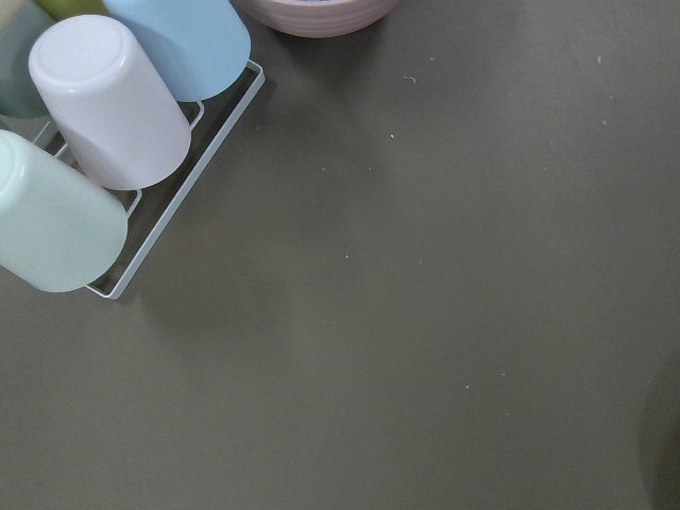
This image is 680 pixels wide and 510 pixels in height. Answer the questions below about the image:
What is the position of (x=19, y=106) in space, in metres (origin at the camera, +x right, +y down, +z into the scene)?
(-0.211, -0.100, 0.324)

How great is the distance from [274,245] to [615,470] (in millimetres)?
312

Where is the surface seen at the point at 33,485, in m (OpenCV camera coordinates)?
(-0.230, 0.170, 0.367)

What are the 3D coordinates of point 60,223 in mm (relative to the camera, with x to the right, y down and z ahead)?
(-154, -19, 270)

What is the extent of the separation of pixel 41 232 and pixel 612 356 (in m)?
0.401

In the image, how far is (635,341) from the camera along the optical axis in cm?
38.7

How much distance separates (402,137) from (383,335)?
166 millimetres

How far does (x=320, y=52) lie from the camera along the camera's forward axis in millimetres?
432

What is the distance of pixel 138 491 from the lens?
36.7 centimetres

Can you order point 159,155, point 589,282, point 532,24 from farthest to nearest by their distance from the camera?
point 532,24, point 589,282, point 159,155

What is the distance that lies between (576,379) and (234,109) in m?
0.349

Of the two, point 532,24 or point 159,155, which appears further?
point 532,24

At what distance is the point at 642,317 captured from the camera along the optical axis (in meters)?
0.390

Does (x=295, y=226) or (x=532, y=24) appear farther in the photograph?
(x=532, y=24)

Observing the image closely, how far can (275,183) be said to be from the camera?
0.410 metres

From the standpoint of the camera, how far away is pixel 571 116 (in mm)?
421

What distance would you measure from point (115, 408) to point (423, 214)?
0.285 metres

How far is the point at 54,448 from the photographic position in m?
0.372

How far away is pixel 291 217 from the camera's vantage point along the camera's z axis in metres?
0.405

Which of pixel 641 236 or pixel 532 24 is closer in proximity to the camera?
pixel 641 236

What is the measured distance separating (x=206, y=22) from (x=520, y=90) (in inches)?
10.55

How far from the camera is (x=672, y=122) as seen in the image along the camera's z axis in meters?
0.420

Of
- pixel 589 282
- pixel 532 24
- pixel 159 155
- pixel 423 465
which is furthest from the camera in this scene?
pixel 532 24
